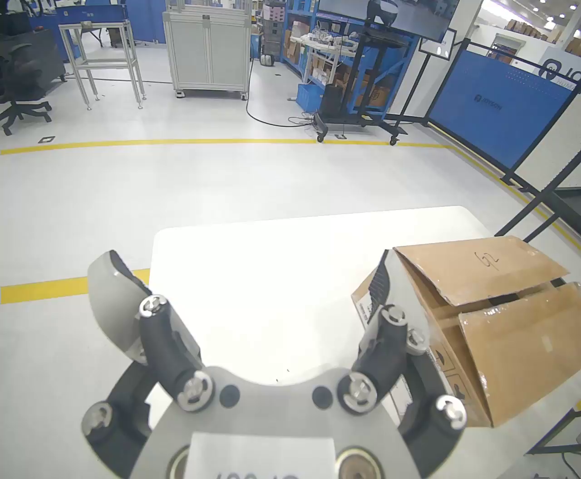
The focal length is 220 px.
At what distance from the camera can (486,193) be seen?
2159mm

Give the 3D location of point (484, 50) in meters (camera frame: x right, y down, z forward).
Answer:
(2.575, -2.399, 2.355)

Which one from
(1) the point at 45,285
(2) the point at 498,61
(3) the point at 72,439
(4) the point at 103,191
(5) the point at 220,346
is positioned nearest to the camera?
(5) the point at 220,346

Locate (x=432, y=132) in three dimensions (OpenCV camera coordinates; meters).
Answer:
(2.326, -1.664, 3.137)

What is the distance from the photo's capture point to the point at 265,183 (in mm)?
1734

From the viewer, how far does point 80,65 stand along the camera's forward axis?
2023mm

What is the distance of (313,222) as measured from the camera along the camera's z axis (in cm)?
57.7

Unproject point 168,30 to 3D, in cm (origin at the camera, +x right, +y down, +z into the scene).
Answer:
(-122.4, -237.8, 224.0)

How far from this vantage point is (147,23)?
4068mm

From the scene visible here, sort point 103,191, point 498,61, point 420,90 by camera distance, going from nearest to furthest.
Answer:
1. point 103,191
2. point 498,61
3. point 420,90

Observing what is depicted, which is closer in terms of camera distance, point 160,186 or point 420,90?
point 160,186

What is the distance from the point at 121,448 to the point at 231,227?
48.3 cm

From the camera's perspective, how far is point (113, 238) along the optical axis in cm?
120.0

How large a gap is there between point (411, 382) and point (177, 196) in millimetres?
1651

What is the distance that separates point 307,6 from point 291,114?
270.8cm

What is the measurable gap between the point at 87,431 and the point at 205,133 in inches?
98.20

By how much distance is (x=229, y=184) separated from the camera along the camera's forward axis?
165.8cm

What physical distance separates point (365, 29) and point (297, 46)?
3.157 meters

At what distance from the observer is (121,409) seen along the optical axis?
7.1cm

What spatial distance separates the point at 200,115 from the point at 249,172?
1.255 m

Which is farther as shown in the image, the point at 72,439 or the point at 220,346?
the point at 72,439

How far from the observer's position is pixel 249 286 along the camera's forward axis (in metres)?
0.433

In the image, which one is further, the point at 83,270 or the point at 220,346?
the point at 83,270
